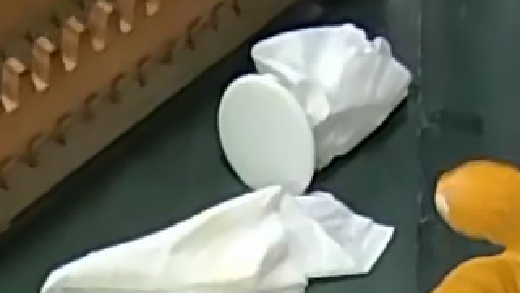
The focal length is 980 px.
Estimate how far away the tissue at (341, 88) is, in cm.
43.0
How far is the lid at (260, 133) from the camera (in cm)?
40.7
